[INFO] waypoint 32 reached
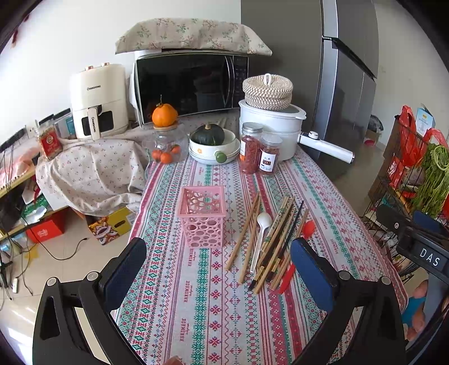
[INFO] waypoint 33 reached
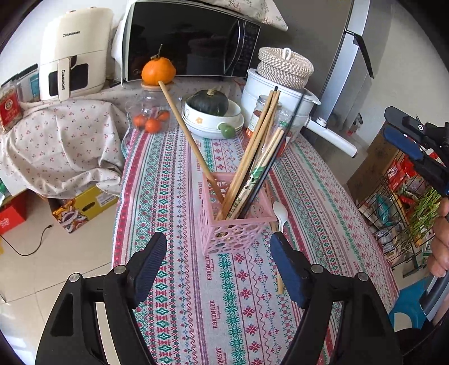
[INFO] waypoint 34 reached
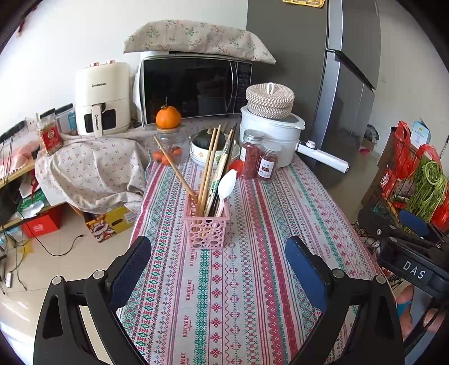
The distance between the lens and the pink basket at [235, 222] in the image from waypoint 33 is 17.4cm.
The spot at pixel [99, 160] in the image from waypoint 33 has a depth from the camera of 45.7cm.
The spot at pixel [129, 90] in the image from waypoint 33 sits 39.4cm from the camera.
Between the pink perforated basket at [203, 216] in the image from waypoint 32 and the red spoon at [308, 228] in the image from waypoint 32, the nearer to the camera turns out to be the pink perforated basket.
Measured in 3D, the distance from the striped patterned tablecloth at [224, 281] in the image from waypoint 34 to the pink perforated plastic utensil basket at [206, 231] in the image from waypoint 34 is 10.0cm.
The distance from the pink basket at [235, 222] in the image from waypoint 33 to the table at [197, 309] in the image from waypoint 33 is 13.1cm.
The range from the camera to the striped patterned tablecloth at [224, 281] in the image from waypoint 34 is 28.5cm.
